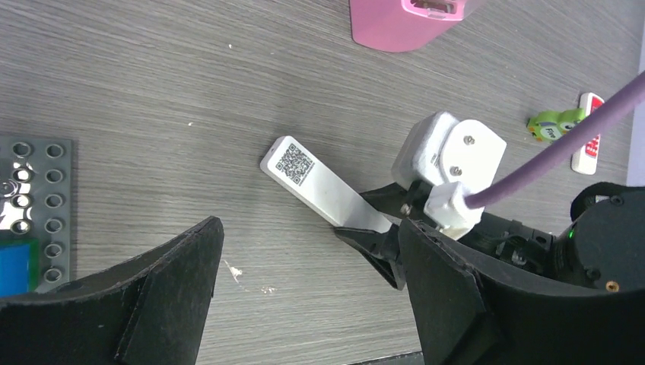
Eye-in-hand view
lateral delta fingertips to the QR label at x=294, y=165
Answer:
Best guess: 0.020 metres to the left.
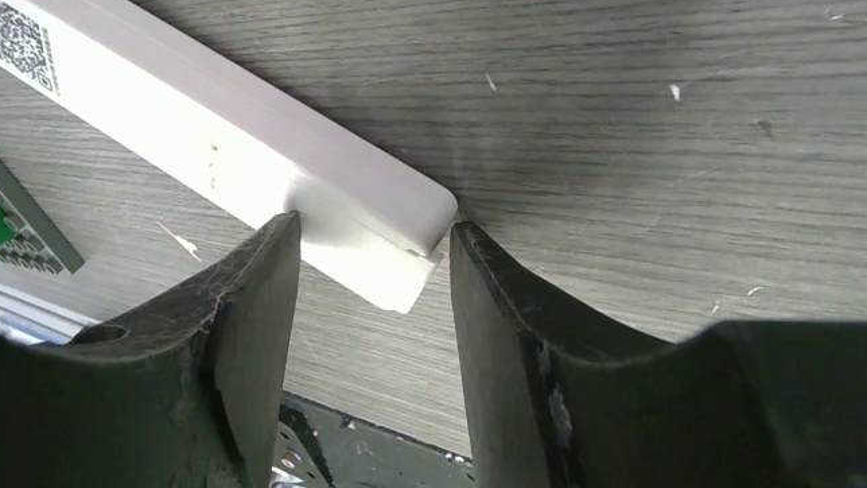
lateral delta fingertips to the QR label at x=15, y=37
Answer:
Best guess: 0.099 metres to the left.
